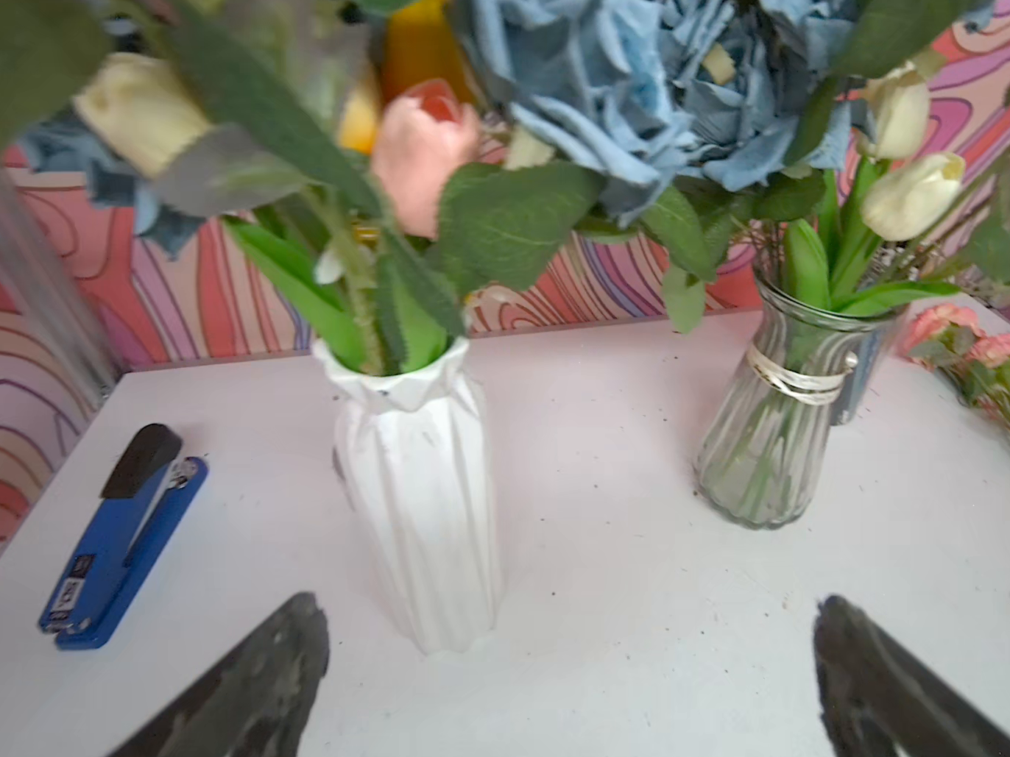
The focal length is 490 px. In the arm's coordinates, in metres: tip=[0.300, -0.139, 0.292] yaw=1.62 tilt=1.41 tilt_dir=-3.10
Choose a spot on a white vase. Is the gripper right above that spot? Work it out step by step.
White vase: at (415, 491)
Spot straight below the gripper: below the image
Error right in the image: about -0.064 m
Error up in the image: about 0.106 m
Image right, in the arm's axes = (cos(yaw), sin(yaw)) = (cos(1.62), sin(1.62)) = (-0.049, 0.999)
Image up, in the arm's axes = (-sin(yaw), cos(yaw)) = (-0.999, -0.049)
Move = error right * image right + error up * image up = -0.064 * (-0.049, 0.999) + 0.106 * (-0.999, -0.049) = (-0.103, -0.069) m
Goal = tip + move = (0.300, -0.139) + (-0.103, -0.069) = (0.197, -0.208) m
Length of the move = sqrt((-0.103)^2 + (-0.069)^2) = 0.124 m
Lined up (within 0.02 m)? 0.124 >= 0.02, so no
